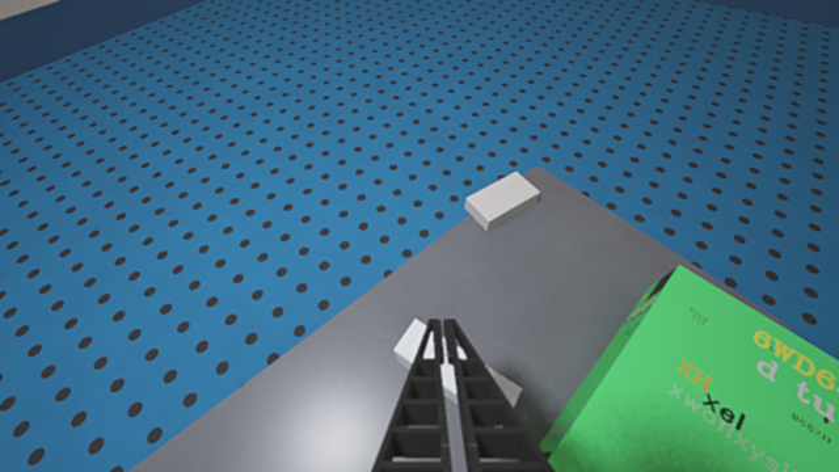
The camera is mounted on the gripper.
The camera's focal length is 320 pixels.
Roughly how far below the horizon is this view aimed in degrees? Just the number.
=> 56
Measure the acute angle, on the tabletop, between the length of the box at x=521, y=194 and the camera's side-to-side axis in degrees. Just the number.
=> 33
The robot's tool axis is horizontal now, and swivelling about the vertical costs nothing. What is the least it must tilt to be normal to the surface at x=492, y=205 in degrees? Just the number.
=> 90
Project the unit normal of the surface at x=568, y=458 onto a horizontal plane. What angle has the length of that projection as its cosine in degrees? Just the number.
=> 90
